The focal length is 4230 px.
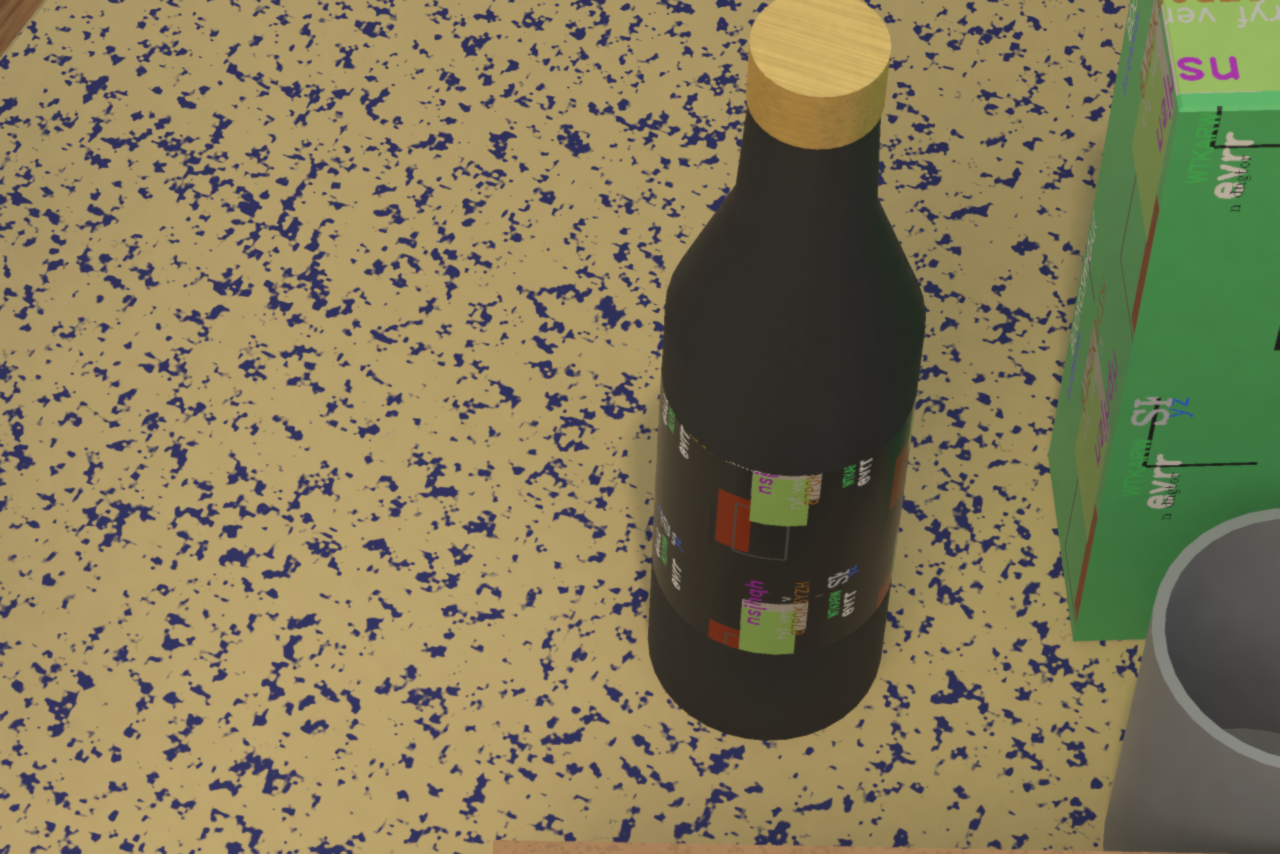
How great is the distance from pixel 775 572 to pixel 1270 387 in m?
0.125

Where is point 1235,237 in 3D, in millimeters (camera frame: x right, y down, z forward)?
(134, -43, 950)

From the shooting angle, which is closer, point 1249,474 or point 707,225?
point 707,225

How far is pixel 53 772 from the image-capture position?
1.052 m

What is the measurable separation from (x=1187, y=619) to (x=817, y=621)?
0.089 meters

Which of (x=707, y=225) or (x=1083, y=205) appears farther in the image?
(x=1083, y=205)

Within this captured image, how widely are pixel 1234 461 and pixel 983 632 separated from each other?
9.5 centimetres

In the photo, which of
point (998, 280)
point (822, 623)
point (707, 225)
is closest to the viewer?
point (707, 225)

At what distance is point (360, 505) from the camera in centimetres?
110.2

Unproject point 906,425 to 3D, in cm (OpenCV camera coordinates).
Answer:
(6.2, 0.0, 98.3)

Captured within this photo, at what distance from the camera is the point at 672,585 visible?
1.031 meters

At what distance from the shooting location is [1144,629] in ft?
3.541

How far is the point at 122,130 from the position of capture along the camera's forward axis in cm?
117.4

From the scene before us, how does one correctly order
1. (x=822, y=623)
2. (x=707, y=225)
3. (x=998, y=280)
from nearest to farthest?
(x=707, y=225)
(x=822, y=623)
(x=998, y=280)

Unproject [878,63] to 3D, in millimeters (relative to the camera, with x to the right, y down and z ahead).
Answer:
(50, -77, 891)

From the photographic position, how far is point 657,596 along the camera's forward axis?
1048 mm

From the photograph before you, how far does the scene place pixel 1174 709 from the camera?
962 millimetres

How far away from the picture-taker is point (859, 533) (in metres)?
0.999

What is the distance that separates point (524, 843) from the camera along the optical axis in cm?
95.7

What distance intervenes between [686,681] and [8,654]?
0.173 metres

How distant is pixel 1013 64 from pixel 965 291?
84mm

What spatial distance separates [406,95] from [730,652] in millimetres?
229

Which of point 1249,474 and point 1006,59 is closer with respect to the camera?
point 1249,474
